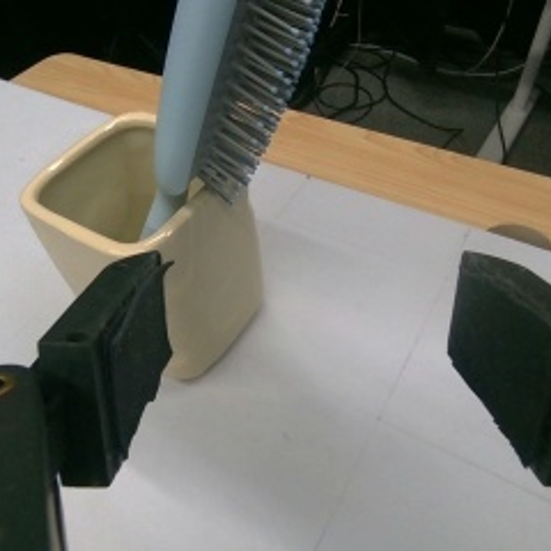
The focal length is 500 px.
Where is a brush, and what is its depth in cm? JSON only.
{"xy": [239, 51], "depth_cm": 16.6}
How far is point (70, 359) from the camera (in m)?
0.069
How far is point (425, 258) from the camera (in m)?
0.311
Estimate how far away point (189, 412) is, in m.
0.258
